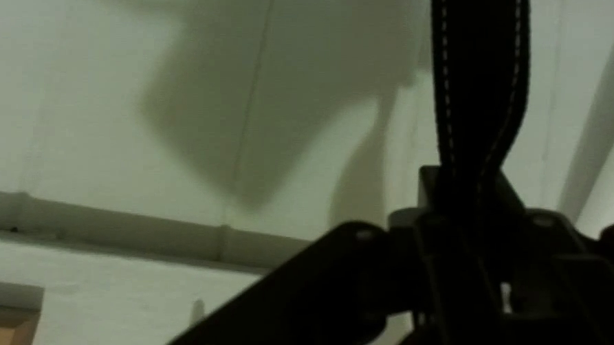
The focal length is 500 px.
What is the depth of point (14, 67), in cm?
21.8
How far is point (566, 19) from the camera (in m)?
0.302
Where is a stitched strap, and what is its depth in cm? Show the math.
Pixel: (480, 25)
Edges: (433, 54), (529, 52)
Size in pixels = sqrt((529 - 433)^2 + (54 - 52)^2) = 96 px
Actual size ≈ 2.6 cm
Depth = focal length * actual size / size in pixels = 500 * 2.6 / 96 = 13.5 cm
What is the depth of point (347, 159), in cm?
25.4
